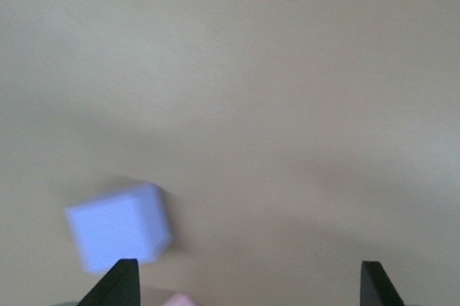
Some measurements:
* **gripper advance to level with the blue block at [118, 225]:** 16.6 centimetres
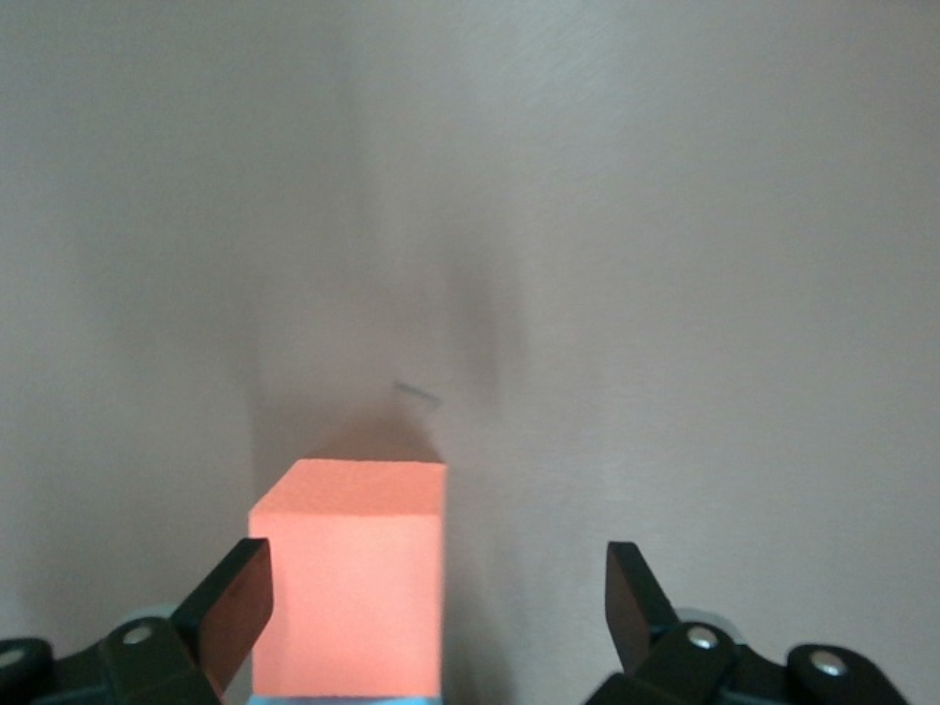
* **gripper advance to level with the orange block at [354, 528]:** 1.0 centimetres
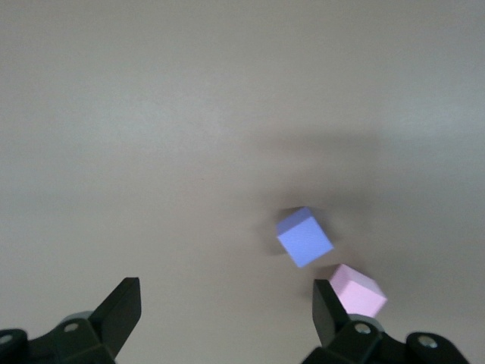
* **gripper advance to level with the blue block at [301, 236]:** 27.0 centimetres
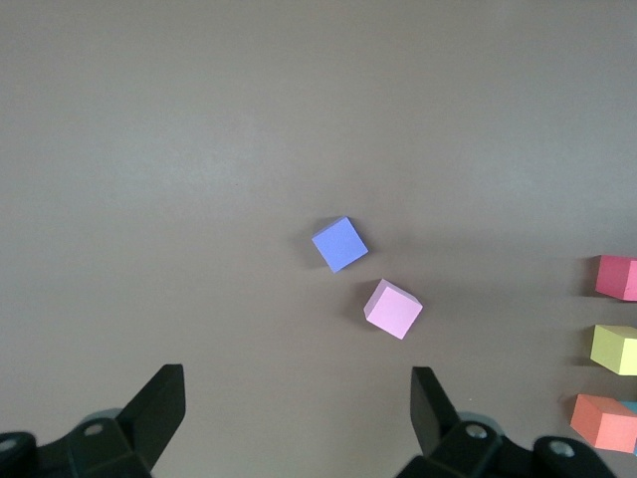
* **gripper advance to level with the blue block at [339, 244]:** 40.1 centimetres
